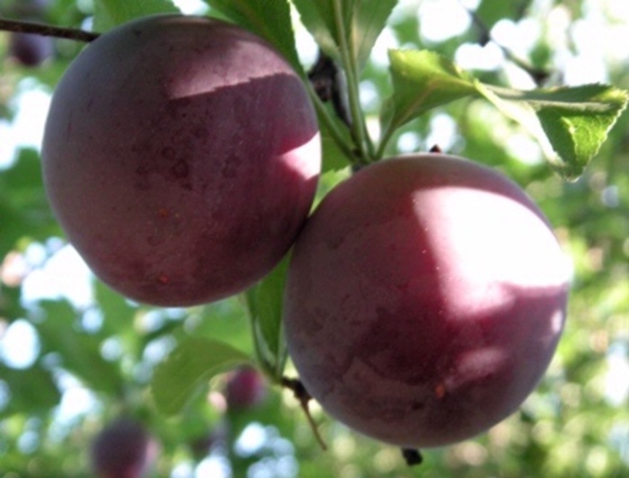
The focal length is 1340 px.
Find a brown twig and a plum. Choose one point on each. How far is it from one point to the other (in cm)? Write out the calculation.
Brown twig: at (304, 404), depth ≈ 20.4 cm
Plum: at (424, 299), depth ≈ 16.9 cm
Difference across the image ≈ 2.3 cm
Depth difference = 20.4 − 16.9 = 3.5 cm
Total distance = √(difference across the image² + depth difference²) = √(2.3² + 3.5²) = 4.2 cm
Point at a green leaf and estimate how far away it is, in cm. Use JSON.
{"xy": [533, 110], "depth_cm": 17.2}
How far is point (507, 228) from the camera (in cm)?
17.4
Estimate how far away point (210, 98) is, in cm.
16.5
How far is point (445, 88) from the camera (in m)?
0.19
